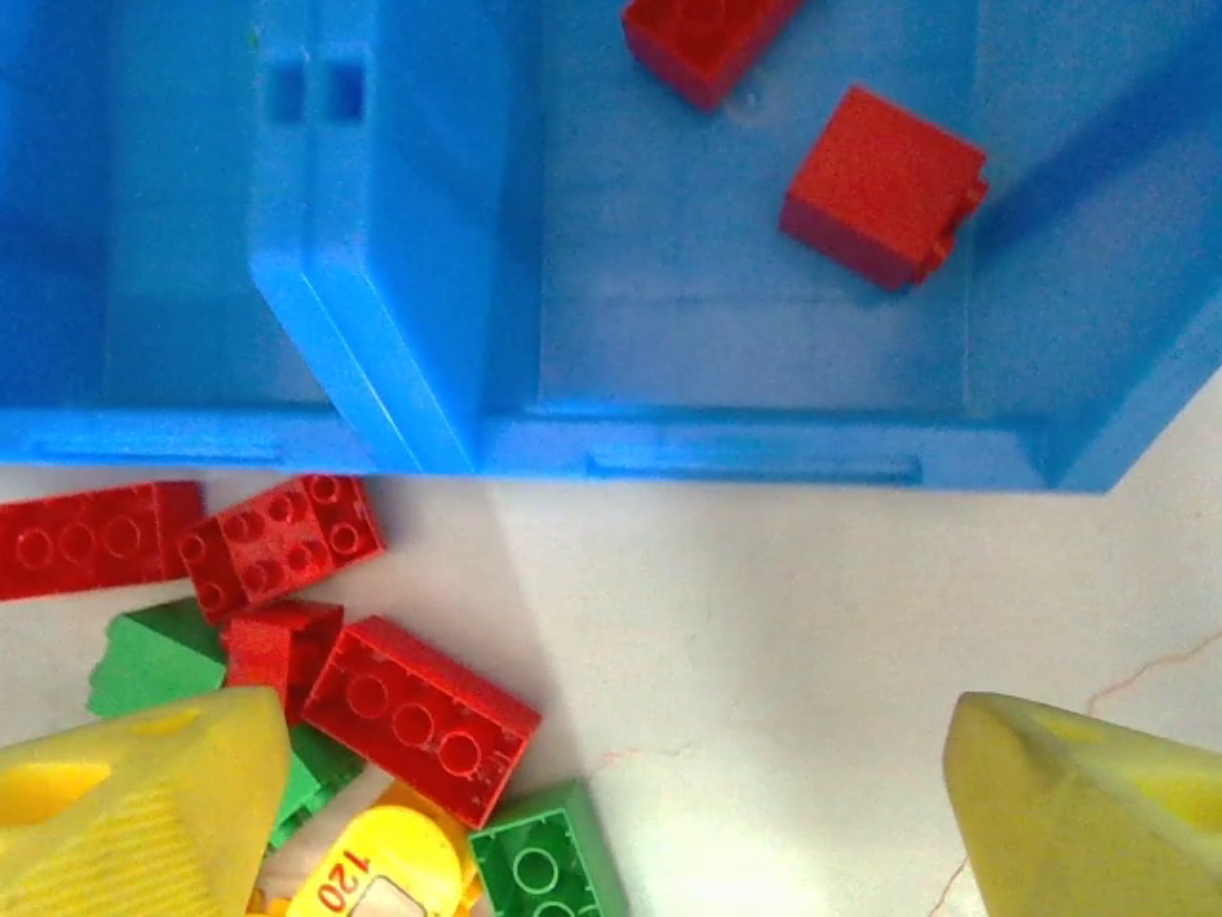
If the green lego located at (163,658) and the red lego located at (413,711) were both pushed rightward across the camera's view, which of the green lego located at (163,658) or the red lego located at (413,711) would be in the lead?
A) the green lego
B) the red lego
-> B
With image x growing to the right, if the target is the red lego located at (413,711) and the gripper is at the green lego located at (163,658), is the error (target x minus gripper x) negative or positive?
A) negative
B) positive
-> B
